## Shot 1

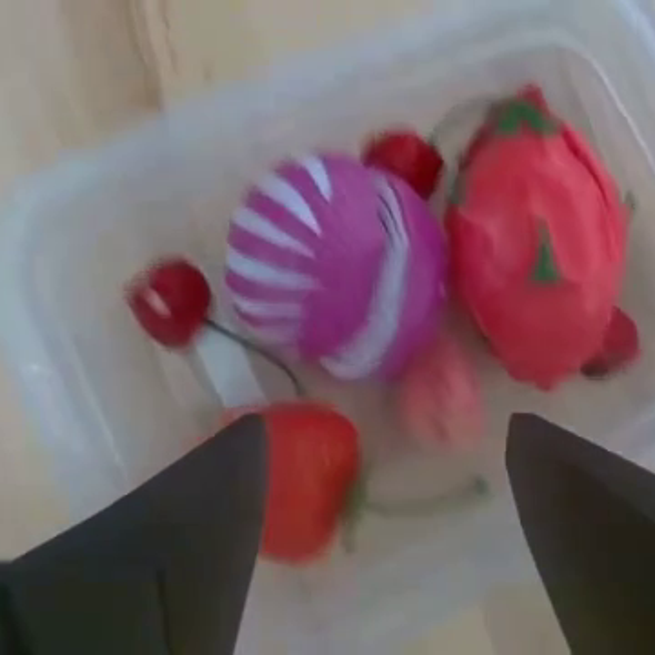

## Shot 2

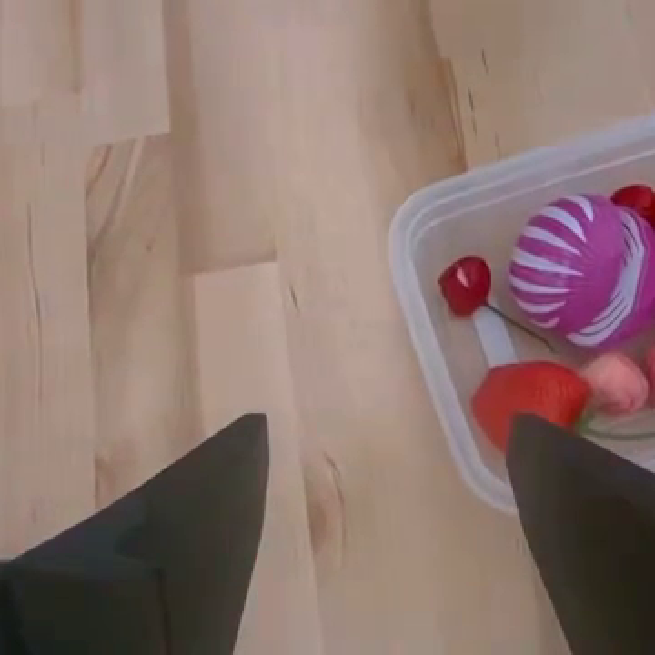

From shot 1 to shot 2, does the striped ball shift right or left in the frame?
right
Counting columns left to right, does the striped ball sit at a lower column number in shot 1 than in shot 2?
yes
